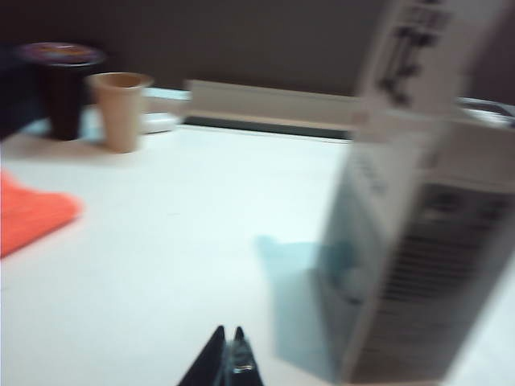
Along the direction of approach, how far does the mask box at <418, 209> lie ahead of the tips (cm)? 8.3 centimeters forward.
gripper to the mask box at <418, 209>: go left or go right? right
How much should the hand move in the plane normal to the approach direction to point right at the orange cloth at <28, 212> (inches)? The gripper should go 8.6 inches left and 4.2 inches down.
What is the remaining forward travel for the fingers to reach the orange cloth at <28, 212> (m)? Around 0.232 meters forward.
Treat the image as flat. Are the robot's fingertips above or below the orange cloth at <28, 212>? In the image, the robot's fingertips are below the orange cloth at <28, 212>.
